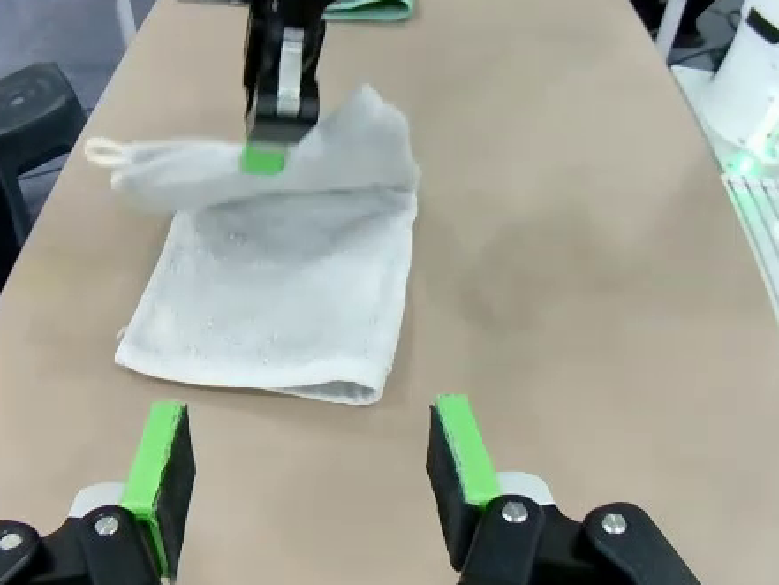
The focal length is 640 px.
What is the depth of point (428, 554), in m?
0.323
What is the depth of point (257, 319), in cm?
42.7
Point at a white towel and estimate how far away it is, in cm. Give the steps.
Location: (274, 290)
Endpoints: (153, 276), (410, 239)
Apparent size = √((410 - 153)² + (276 - 239)²) = 260 px
Actual size ≈ 18.9 cm
Distance = focal length · actual size / apparent size = 640 · 18.9 / 260 = 46.5 cm
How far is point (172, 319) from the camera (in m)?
0.430
